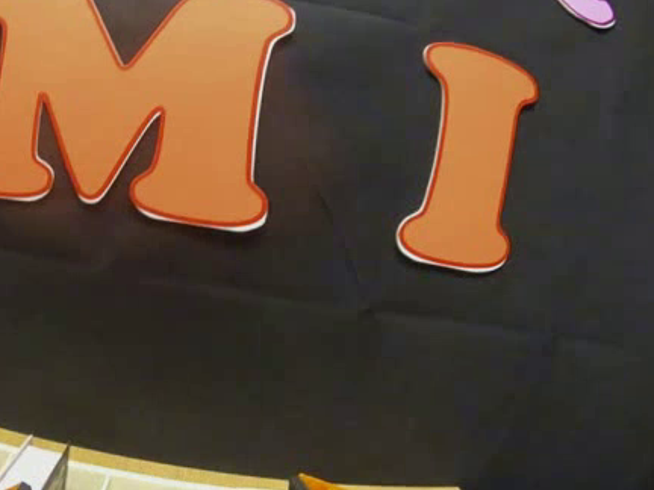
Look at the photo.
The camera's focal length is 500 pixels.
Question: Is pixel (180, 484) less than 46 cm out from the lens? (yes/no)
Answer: Yes

